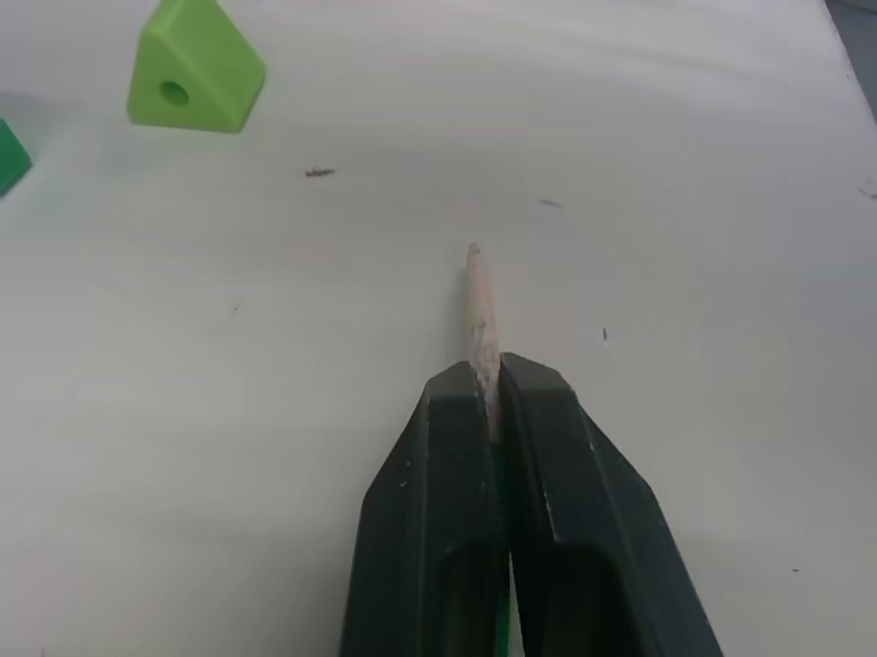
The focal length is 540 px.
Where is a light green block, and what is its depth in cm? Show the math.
Position in the image: (199, 74)
Edge pixels: (137, 57), (265, 73)
Apparent size = sqrt((265 - 137)**2 + (73 - 57)**2) = 129 px
Physical size ~ 3.5 cm
Distance = focal length * physical size / apparent size = 540 * 3.5 / 129 = 14.7 cm
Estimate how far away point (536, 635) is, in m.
0.063
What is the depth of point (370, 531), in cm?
6.3
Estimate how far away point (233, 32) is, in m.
0.147
